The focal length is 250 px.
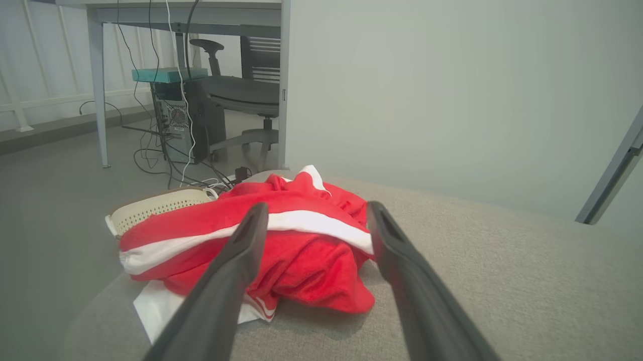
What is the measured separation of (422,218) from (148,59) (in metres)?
2.894

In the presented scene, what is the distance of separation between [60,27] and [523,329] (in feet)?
9.572

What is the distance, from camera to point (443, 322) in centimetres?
5.6

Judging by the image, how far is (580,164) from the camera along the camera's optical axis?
2.167 ft

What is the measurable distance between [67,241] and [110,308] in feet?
3.055

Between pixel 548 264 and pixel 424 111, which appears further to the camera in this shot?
pixel 424 111

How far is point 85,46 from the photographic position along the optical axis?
1.855 meters

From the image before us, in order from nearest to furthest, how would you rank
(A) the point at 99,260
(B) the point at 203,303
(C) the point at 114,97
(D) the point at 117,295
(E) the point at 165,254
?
(B) the point at 203,303, (E) the point at 165,254, (D) the point at 117,295, (A) the point at 99,260, (C) the point at 114,97

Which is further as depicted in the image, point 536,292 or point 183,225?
point 536,292

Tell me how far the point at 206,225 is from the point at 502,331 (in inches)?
11.70

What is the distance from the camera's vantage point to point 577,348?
0.714 feet

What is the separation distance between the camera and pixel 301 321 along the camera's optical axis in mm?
233

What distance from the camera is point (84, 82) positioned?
197.9 cm

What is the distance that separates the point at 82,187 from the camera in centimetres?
119.2

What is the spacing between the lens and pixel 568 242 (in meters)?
0.372

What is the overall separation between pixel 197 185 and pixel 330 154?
2.566 ft

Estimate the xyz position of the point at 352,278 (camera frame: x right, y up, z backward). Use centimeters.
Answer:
(2.7, -7.7, -22.0)

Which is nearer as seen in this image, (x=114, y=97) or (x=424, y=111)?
(x=424, y=111)

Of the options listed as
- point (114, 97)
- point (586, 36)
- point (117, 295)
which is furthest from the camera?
point (114, 97)

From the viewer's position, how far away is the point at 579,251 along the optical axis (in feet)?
1.148

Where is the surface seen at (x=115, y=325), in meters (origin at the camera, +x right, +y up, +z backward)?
(-0.202, -0.131, -0.232)

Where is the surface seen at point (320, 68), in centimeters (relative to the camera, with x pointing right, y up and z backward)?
(-0.3, 37.4, -74.4)

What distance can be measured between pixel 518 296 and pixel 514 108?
59.7 centimetres
